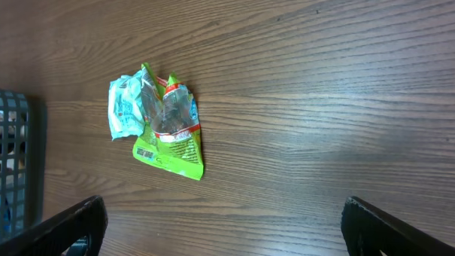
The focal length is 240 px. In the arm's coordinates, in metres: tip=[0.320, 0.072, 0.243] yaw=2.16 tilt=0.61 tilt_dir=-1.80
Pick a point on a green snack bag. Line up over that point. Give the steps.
Green snack bag: pixel (167, 147)
Where the gripper would land: (306, 147)
Offset right in the picture ≈ -0.201 m
Offset up in the picture ≈ -0.009 m
Picture right, in the arm's axes = (cos(yaw), sin(yaw)) = (cos(2.16), sin(2.16)) = (-0.556, 0.831)
Picture up, in the arm's axes = (-sin(yaw), cos(yaw)) = (-0.831, -0.556)
Move = offset right · picture right + offset up · picture up = -0.201 · (-0.556, 0.831) + (-0.009) · (-0.831, -0.556) = (0.119, -0.162) m
New position = tip + move = (0.320, 0.072) + (0.119, -0.162) = (0.439, -0.090) m
Length of the move = √(0.119² + (-0.162)²) = 0.201 m
Already lined up (within 0.02 m)? 0.201 ≥ 0.02, so no
